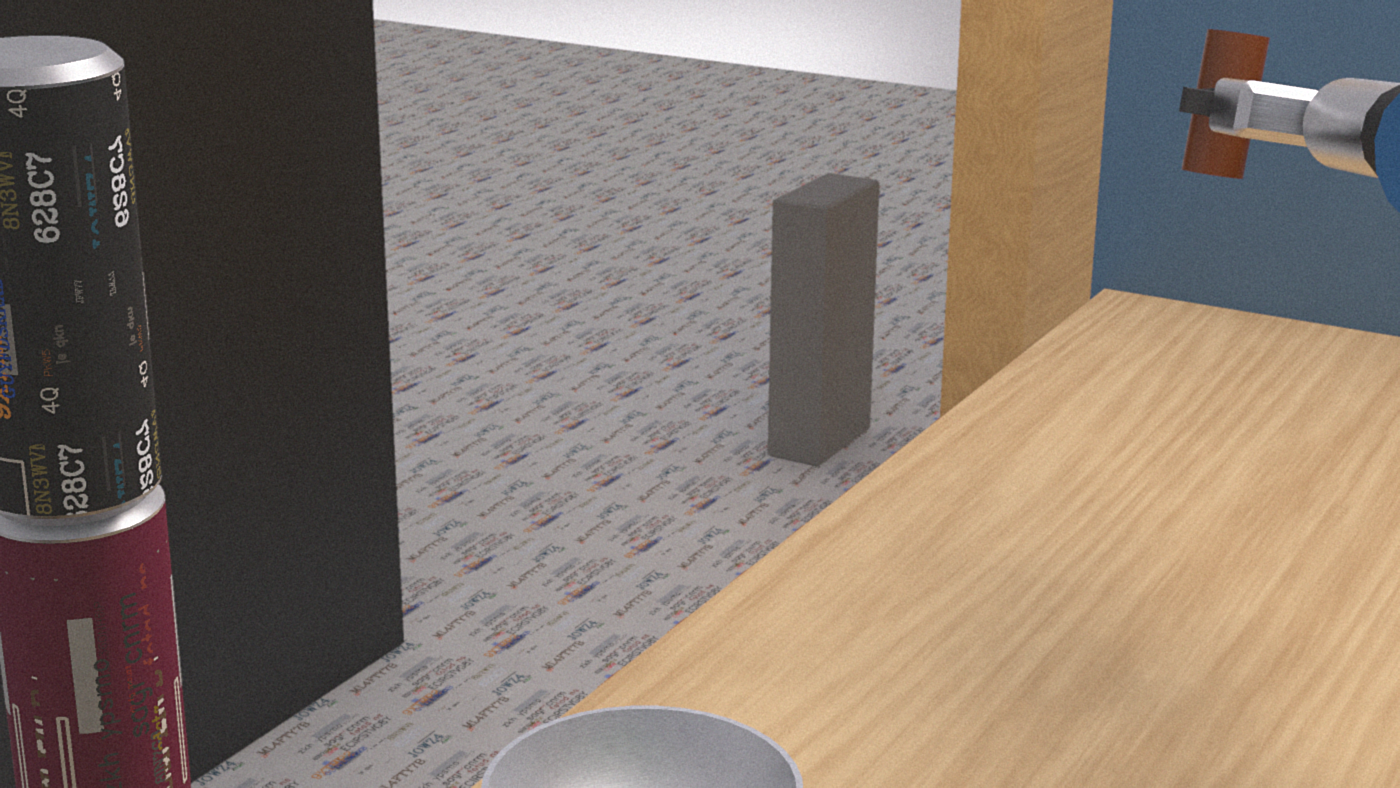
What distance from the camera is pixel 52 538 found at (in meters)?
0.605

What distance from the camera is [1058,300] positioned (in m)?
2.367

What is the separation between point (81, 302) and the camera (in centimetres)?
58.1

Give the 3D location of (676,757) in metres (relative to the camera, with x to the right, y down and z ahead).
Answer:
(-0.011, 0.170, 0.974)

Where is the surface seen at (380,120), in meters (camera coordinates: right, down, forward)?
(-0.810, -0.693, 5.278)

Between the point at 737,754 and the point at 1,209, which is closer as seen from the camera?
the point at 1,209

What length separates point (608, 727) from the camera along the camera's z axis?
38.34 inches

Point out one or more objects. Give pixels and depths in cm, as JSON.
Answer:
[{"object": "cylinder", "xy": [1216, 65], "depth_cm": 110.6}]

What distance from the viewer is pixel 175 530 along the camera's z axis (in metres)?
2.208

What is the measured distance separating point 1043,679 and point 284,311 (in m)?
1.379

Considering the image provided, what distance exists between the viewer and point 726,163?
4.897 metres

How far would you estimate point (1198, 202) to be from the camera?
1.672 m

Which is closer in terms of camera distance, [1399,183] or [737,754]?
[1399,183]

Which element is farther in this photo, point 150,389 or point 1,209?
point 150,389

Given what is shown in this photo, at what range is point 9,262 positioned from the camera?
1.876 ft

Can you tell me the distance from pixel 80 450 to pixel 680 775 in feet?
1.454

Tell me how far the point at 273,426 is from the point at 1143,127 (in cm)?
108.1

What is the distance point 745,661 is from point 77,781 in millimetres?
531
